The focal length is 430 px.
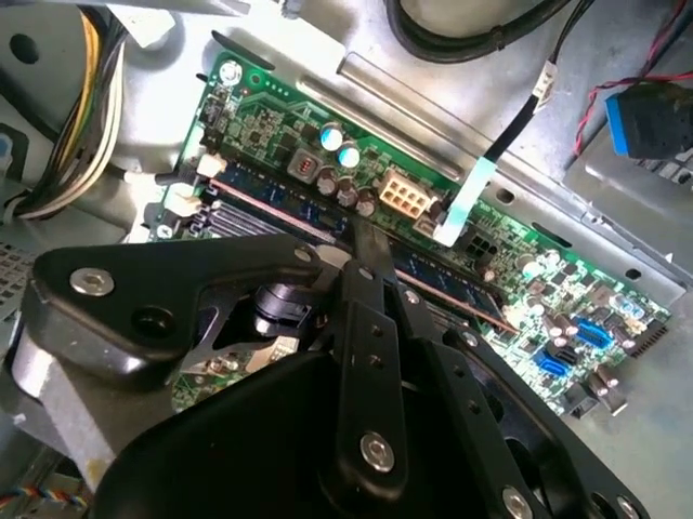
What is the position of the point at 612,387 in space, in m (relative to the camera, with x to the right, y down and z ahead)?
(0.144, 0.070, 0.229)

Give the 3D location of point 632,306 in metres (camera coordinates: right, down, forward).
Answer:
(0.143, 0.024, 0.211)

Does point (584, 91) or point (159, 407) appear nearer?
point (159, 407)

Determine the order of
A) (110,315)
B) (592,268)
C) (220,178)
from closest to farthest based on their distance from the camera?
(110,315), (220,178), (592,268)

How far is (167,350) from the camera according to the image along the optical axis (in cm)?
6.6

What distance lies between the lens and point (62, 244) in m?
0.166

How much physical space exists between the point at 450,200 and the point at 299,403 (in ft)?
0.393

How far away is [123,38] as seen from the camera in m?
0.149

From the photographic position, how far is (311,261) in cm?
11.8

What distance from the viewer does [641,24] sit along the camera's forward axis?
0.164m

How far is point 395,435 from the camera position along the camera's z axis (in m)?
0.067

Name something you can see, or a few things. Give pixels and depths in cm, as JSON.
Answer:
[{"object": "ram", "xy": [449, 290], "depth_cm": 17.7}]

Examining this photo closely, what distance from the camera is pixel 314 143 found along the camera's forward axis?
16.7 cm

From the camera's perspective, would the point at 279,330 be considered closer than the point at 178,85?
Yes

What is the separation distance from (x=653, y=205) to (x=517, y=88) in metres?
0.070

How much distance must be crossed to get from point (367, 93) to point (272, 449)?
0.475 ft

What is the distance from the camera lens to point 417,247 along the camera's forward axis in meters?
0.188

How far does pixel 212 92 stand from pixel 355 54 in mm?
57
